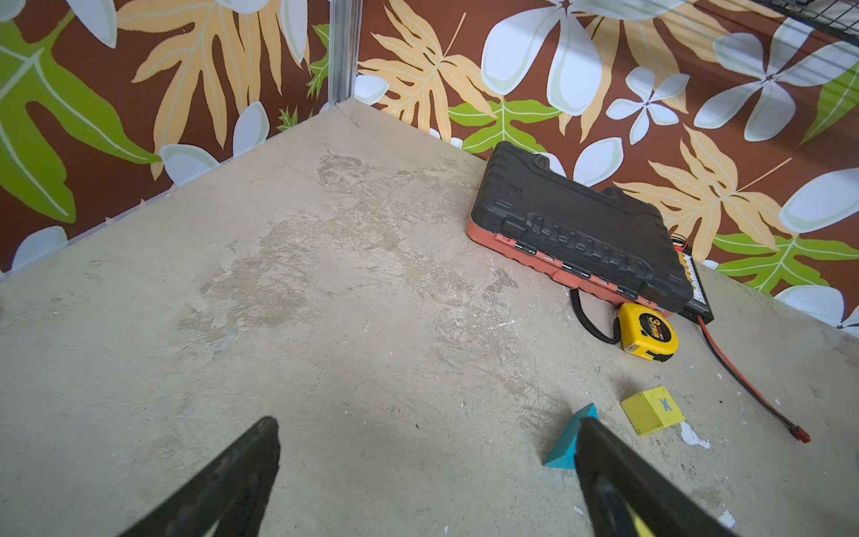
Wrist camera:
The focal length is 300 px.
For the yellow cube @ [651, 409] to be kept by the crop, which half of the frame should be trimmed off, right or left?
left
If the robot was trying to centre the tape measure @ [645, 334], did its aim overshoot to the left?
yes
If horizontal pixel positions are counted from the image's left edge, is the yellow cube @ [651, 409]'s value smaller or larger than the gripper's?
larger
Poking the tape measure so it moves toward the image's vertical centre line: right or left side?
right
